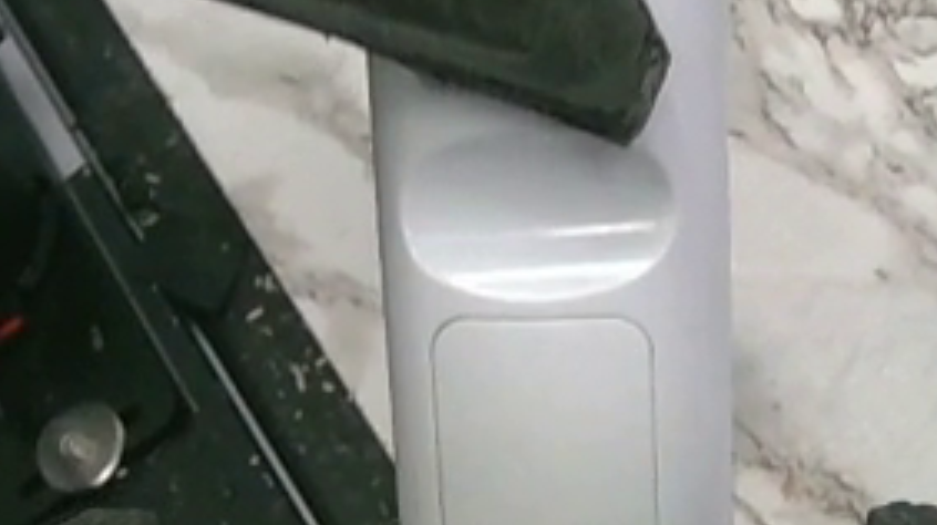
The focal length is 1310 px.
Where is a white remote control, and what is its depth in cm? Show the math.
Pixel: (559, 260)
Opposite edges: (382, 277), (728, 272)
Span in pixels = √((728 − 382)² + (277 − 272)²) = 346 px
Physical span ≈ 4.3 cm
Depth = focal length × physical span ÷ span in pixels = 1310 × 4.3 ÷ 346 = 16.3 cm
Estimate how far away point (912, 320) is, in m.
0.375
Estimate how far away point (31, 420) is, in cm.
41.9
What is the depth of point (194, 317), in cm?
43.1
